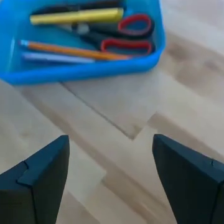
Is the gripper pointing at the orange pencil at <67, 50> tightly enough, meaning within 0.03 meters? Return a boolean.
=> False
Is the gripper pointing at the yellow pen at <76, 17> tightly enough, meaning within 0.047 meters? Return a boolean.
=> False
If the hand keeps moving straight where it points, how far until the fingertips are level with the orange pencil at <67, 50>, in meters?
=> 0.187 meters from the fingertips.
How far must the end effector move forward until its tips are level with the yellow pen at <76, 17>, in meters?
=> Roughly 0.214 meters.
